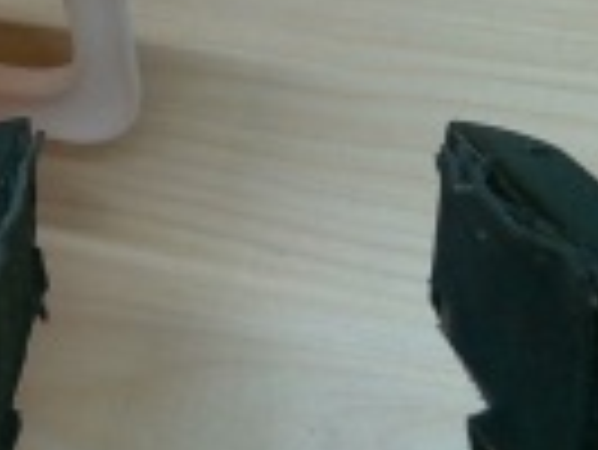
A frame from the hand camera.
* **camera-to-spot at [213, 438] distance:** 22.4 cm.
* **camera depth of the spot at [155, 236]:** 25.7 cm.
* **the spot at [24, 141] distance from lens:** 9.3 cm.
